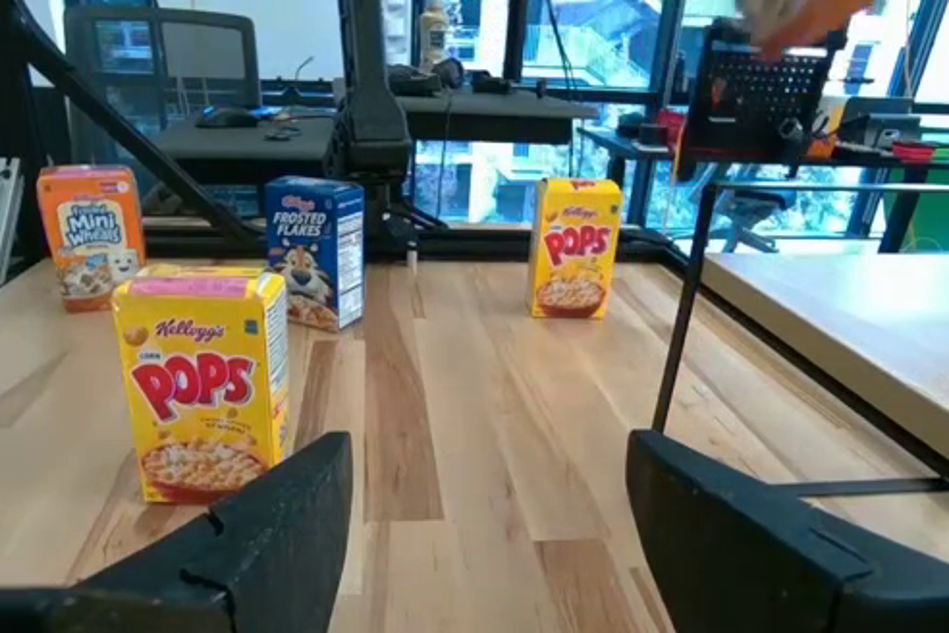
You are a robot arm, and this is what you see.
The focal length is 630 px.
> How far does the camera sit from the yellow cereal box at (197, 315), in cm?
29.6 cm.
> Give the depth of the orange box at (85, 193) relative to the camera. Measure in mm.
532 mm.
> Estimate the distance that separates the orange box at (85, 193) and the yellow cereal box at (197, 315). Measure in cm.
32.3 cm.
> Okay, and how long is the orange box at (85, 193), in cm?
12.6 cm.
